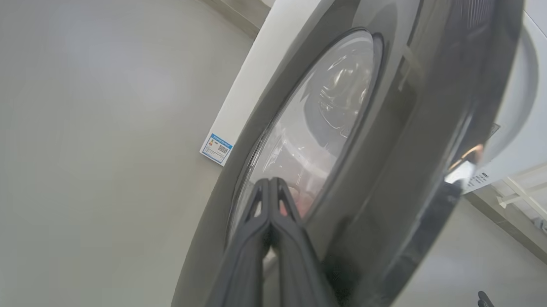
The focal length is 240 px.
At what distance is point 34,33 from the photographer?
709mm

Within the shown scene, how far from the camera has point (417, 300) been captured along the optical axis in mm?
1041

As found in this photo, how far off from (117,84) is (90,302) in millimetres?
631

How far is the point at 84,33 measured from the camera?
0.805 m

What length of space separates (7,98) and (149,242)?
0.540 meters

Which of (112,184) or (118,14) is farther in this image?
(118,14)

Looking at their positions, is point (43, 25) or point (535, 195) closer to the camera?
point (43, 25)

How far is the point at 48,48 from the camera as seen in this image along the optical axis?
0.713m

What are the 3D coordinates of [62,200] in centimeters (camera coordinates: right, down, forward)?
(-50.3, 11.4, 55.8)

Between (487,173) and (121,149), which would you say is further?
(121,149)

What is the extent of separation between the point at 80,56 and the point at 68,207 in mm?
513

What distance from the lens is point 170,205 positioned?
689 mm

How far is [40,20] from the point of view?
73.8 centimetres

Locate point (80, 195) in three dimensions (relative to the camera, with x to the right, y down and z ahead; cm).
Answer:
(-47.8, 10.6, 58.5)

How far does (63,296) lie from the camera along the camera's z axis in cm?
47.9

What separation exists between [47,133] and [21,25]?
0.423 meters

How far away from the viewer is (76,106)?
2.225 ft
